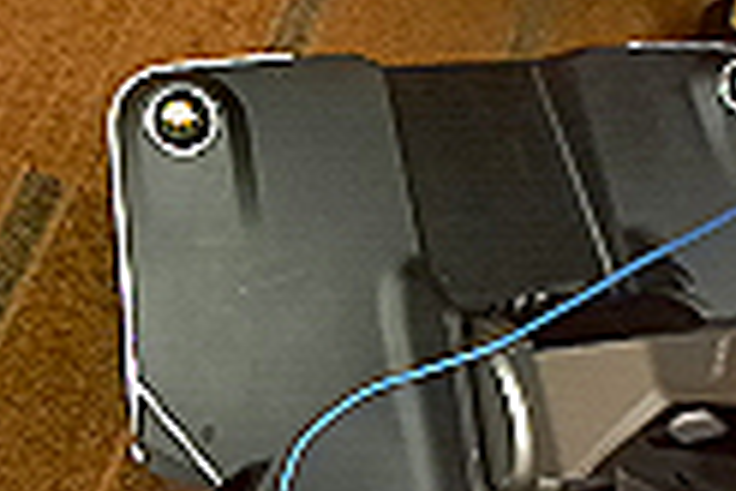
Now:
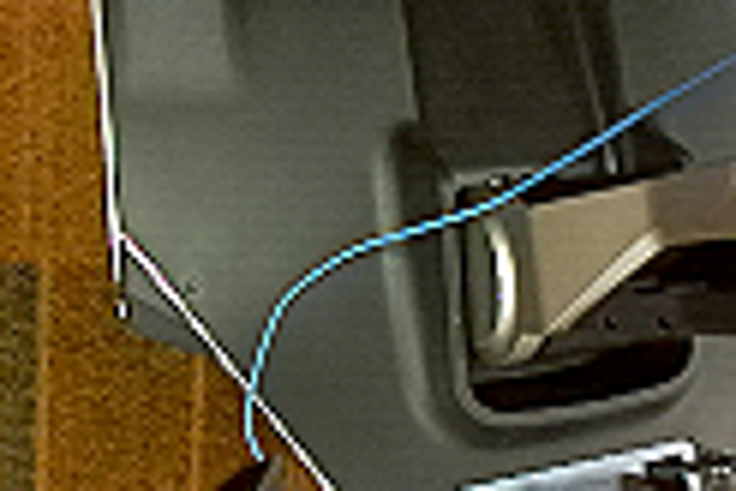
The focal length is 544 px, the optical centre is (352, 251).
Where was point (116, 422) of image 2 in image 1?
[68, 357]
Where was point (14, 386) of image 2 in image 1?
out of view
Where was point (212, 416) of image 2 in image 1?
hidden
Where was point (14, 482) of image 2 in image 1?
out of view
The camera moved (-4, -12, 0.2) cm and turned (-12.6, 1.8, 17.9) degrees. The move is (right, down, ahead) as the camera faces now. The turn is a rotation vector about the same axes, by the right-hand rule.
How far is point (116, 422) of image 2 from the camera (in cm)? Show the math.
In image 1: (68, 357)
Lens distortion: small
With the camera's turn undone = (68, 357) rotated by (12.6, -1.8, -17.9) degrees = (84, 321)
Parallax in y = 321 − 422 = -101 px
Pixels from centre = 321 − 251 = 70 px
Depth = (focal length × move down − pixels from centre × move ahead) / parallax = (544 × (-12) − 70 × 0.2) / (-101) = (-6528 − 14) / (-101) = -6542 / (-101) = 64.8 cm
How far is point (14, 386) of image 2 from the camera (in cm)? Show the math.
In image 1: out of view, so can't triangulate
Depth ≈ 63.0 cm
